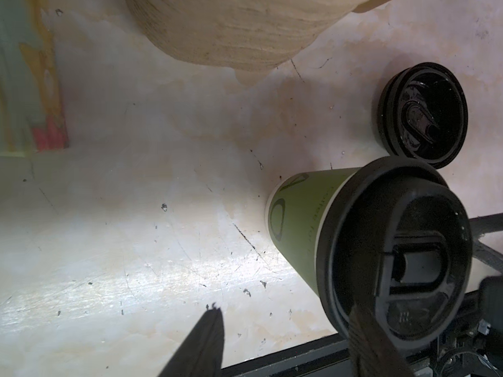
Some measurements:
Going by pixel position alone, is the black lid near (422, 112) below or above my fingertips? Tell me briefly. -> The black lid near (422, 112) appears above the fingertips in the picture.
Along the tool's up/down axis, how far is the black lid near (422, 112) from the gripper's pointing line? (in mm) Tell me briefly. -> 10 mm up.
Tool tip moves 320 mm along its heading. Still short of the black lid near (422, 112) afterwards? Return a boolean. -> false
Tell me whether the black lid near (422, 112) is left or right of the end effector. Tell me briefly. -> Should be right.
